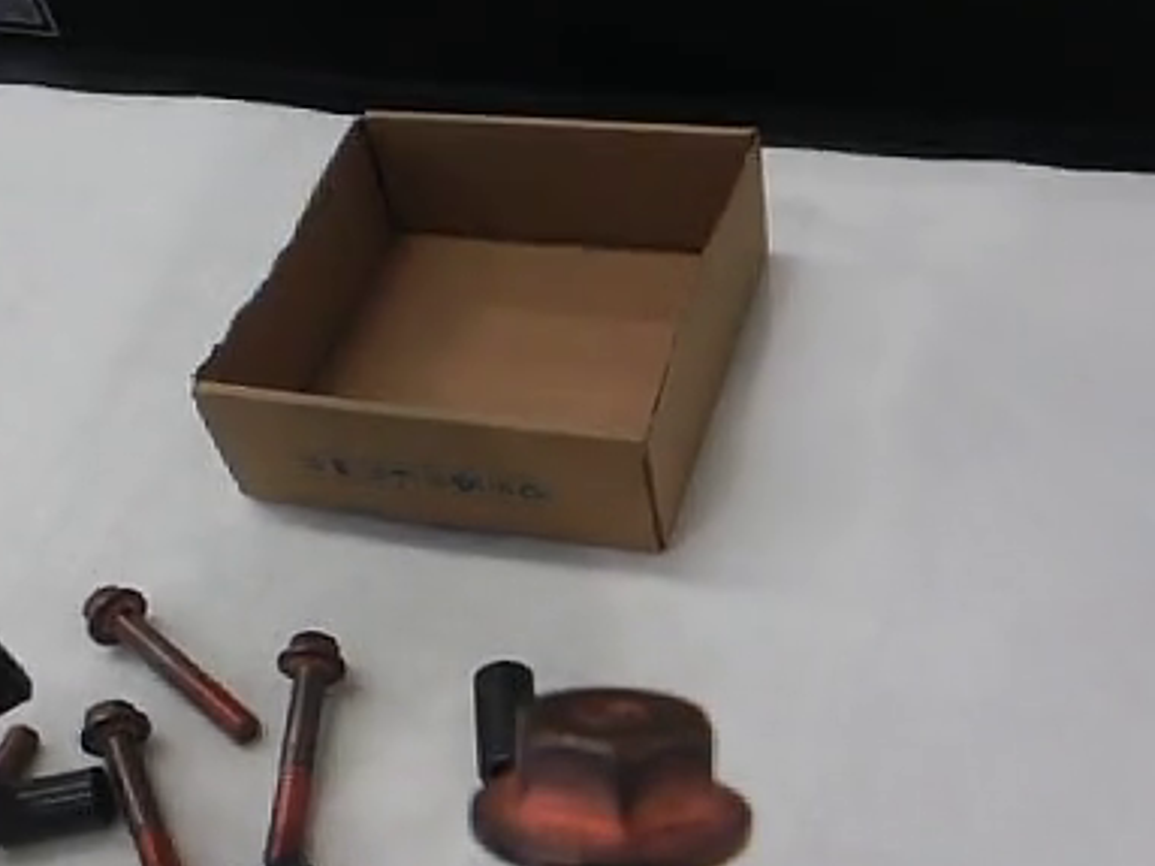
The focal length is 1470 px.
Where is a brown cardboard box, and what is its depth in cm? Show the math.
Location: (484, 339)
Opposite edges: (260, 286), (729, 344)
Apparent span = √((729 - 260)² + (344 - 286)²) = 473 px
True span ≈ 16.3 cm
Depth = focal length · true span / apparent span = 1470 · 16.3 / 473 = 50.7 cm
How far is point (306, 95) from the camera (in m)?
0.674
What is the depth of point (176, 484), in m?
0.508
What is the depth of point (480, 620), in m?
0.455
